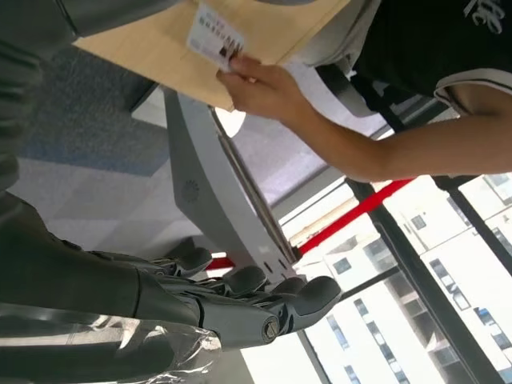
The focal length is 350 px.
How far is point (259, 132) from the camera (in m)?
2.313
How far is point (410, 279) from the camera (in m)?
3.158
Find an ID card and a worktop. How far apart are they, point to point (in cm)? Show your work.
ID card: at (214, 38), depth ~ 46.8 cm
Worktop: at (152, 51), depth ~ 44.1 cm
Difference in the image plane ~ 8.3 cm
Depth difference = 46.8 - 44.1 = 2.7 cm
Distance = sqrt(difference in the image plane**2 + depth difference**2) = sqrt(8.3**2 + 2.7**2) = 8.7 cm
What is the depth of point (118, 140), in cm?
170.6
